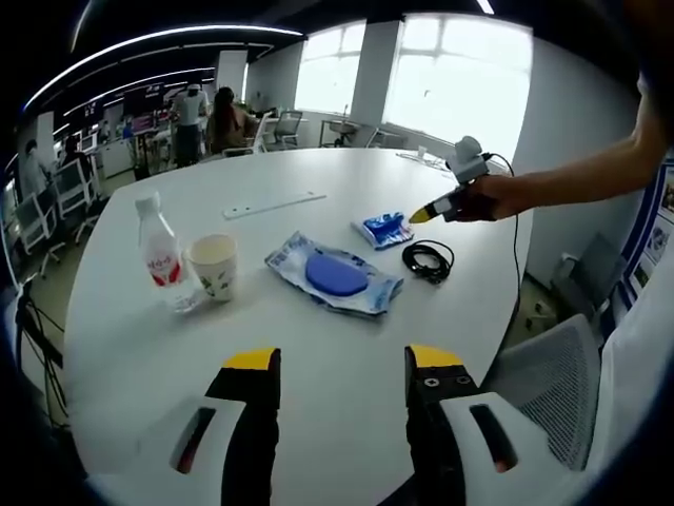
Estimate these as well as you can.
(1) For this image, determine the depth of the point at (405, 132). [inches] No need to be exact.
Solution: Roughly 96 inches
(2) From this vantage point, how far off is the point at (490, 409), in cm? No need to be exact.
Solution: Roughly 5 centimeters
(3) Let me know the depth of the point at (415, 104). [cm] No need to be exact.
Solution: Roughly 225 centimeters
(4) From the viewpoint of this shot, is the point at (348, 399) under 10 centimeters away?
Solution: No
